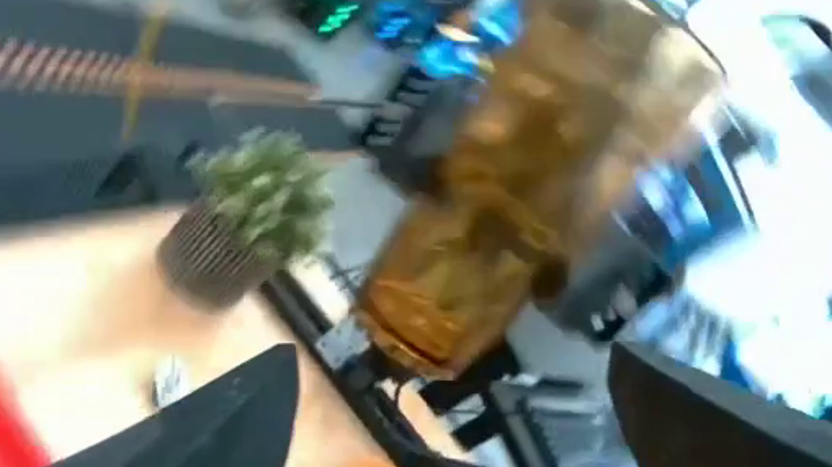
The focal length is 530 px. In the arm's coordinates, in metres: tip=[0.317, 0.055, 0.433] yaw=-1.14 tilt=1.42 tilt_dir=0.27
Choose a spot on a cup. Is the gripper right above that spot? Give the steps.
Cup: pixel (532, 172)
Going straight down, the gripper lands: below the image
Offset right in the image ≈ 0.023 m
Offset up in the image ≈ 0.104 m
Image right, in the arm's axes = (cos(yaw), sin(yaw)) = (cos(-1.14), sin(-1.14)) = (0.418, -0.909)
Image up, in the arm's axes = (-sin(yaw), cos(yaw)) = (0.909, 0.418)
Move = offset right × image right + offset up × image up = 0.023 × (0.418, -0.909) + 0.104 × (0.909, 0.418) = (0.104, 0.023) m
Target = tip + move = (0.317, 0.055) + (0.104, 0.023) = (0.421, 0.078) m
Length of the move = √(0.104² + 0.023²) = 0.107 m
Lined up (within 0.02 m)? 0.107 ≥ 0.02, so no
